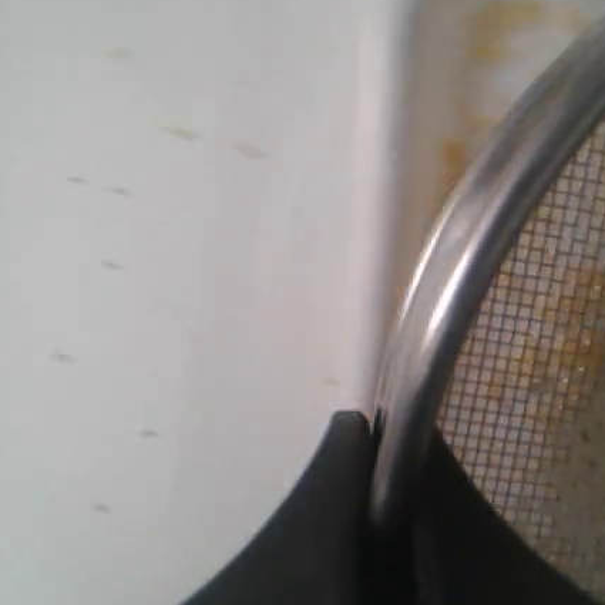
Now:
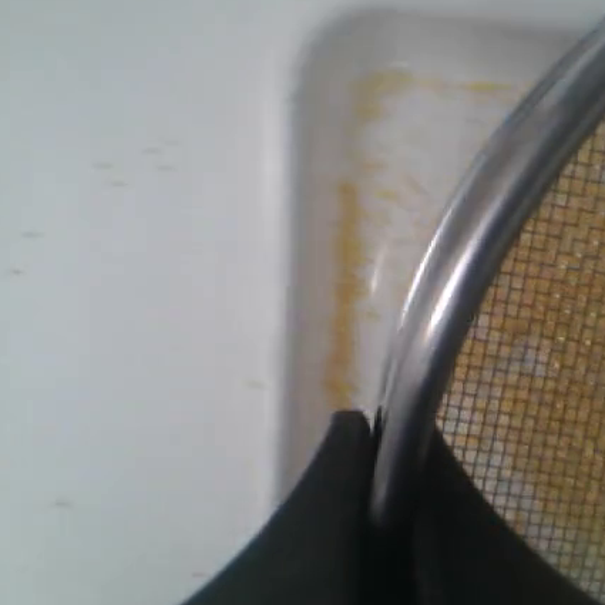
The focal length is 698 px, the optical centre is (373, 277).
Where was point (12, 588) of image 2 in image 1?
[38, 589]
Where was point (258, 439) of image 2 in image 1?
hidden
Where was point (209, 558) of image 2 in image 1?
hidden
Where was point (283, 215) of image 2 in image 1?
[374, 176]
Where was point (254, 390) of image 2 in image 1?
[324, 380]
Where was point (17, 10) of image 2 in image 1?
out of view
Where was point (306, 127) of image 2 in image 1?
[411, 67]
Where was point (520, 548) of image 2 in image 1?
on the gripper
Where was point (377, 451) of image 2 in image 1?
on the gripper
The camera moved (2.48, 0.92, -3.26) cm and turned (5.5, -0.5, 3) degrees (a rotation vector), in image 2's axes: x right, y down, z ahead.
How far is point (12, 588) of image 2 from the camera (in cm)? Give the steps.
In image 1: (38, 589)
Lens distortion: small
Without the rotation = (38, 589) rotated by (-5.5, 0.5, -3) degrees = (48, 690)
Shift in y = 690 - 588 = 102 px
Pixels from centre = 690 - 277 = 413 px
Depth = (focal length * move down - pixels from centre * move ahead) / shift = (698 * 0.92 - 413 * (-3.26)) / 102 = (642.16 - (-1346.38)) / 102 = 1988.54 / 102 = 19.5 cm
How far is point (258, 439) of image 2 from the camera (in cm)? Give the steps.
In image 1: hidden, so can't triangulate
Depth by eye ≈ 19.7 cm
